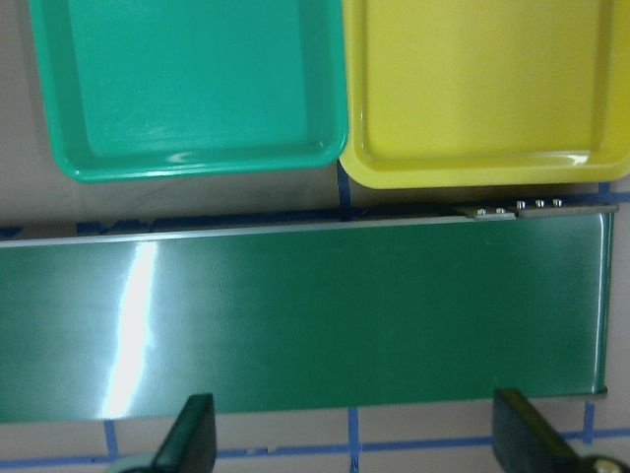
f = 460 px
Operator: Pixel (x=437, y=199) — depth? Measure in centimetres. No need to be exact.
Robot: 42
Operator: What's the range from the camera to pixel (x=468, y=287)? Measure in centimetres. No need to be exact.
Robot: 36
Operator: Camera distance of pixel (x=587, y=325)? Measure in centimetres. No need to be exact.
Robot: 36
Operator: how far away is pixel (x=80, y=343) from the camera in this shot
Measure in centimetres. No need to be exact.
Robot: 37
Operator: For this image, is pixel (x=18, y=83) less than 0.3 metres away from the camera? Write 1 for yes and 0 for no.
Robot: 0
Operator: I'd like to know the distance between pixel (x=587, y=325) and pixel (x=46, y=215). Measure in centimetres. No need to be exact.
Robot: 47
